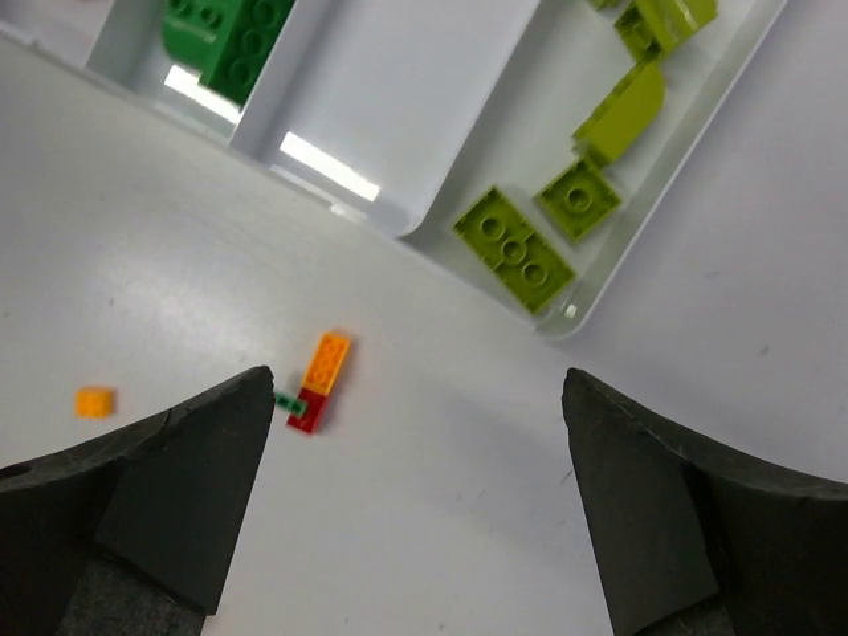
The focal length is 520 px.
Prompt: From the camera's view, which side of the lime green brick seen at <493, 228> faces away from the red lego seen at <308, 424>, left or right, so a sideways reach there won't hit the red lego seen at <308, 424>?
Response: right

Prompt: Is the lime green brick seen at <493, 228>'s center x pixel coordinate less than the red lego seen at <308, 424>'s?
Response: no

